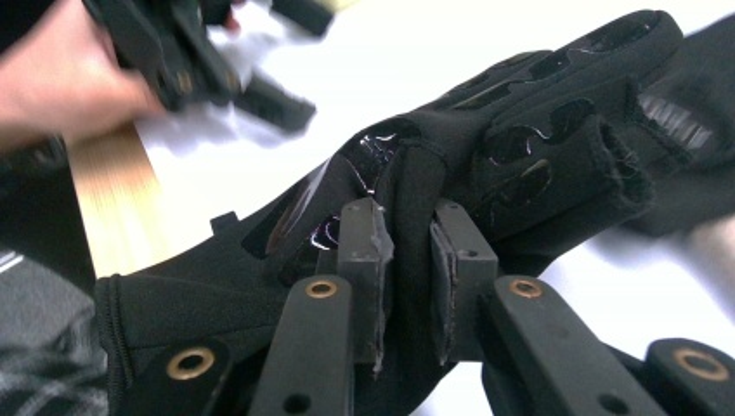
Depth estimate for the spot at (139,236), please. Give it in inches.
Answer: Approximately 8.0 in.
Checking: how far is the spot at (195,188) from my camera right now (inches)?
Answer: Approximately 8.2 in.
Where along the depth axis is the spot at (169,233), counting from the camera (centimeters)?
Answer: Approximately 19.8 cm.
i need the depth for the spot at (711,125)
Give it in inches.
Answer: Approximately 5.8 in.
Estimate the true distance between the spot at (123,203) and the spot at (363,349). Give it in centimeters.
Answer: Approximately 20.1 cm.
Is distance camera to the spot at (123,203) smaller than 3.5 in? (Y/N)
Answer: N.
